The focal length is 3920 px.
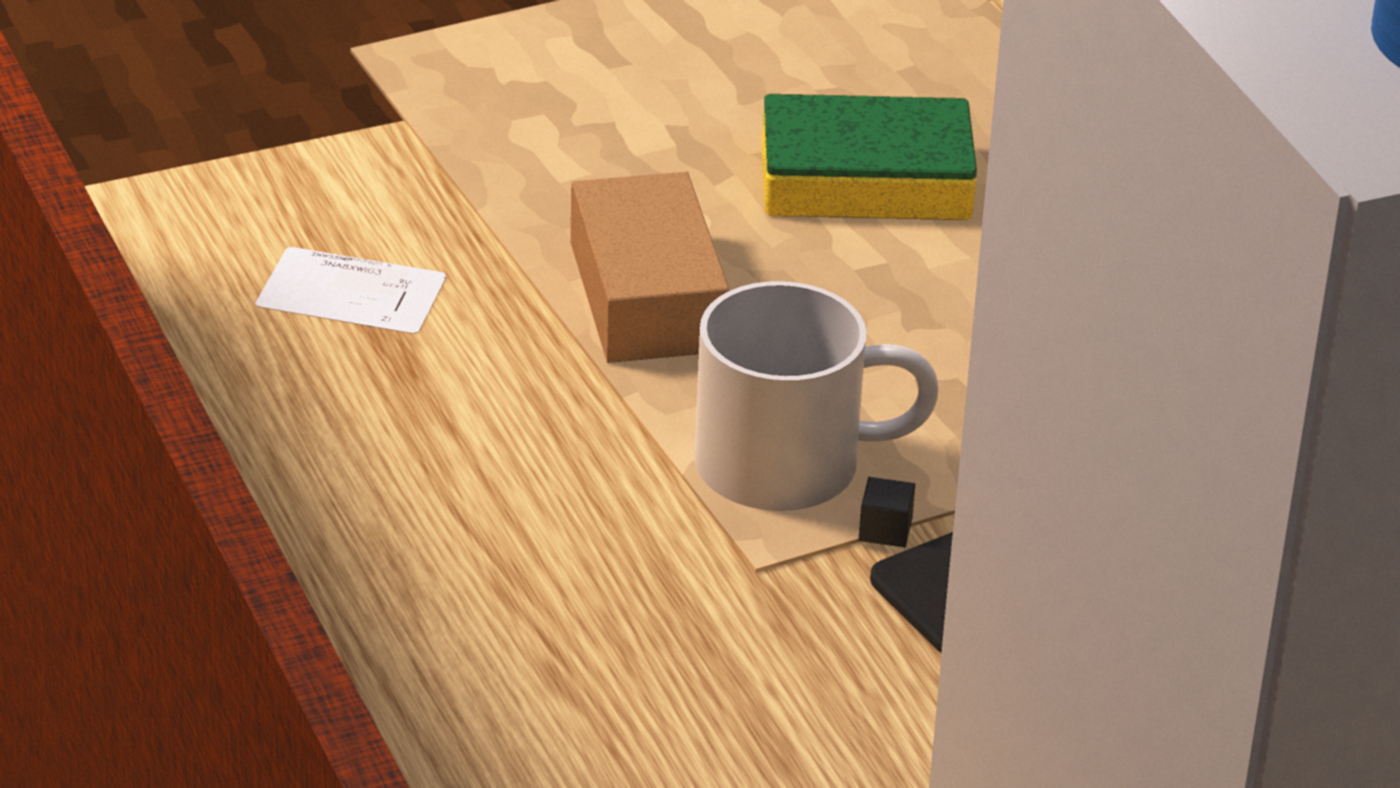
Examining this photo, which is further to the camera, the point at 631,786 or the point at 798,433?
the point at 798,433

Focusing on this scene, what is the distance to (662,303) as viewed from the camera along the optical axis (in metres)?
1.941

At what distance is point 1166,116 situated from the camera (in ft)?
4.309

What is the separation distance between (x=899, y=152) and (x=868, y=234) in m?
0.046

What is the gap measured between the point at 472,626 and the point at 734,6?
556 millimetres

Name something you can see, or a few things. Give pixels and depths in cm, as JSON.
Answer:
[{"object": "box", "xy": [645, 263], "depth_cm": 195.8}, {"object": "block", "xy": [886, 512], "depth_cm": 183.8}]

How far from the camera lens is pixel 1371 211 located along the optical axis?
47.77 inches

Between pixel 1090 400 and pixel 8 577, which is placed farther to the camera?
pixel 8 577

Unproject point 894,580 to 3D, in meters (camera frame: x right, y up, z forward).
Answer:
(0.090, -0.087, 1.822)

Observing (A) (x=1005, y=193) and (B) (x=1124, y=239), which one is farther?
(A) (x=1005, y=193)

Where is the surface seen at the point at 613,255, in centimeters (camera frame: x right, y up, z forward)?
(-4.3, 6.9, 196.3)

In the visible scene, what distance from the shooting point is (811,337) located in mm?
1896

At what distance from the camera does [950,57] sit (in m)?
2.195

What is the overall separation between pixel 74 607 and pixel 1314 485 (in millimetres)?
595

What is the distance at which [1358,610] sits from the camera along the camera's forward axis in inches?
52.04

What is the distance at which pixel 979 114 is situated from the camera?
2150mm

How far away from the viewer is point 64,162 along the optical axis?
155.0cm

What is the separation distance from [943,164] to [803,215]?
7.8cm
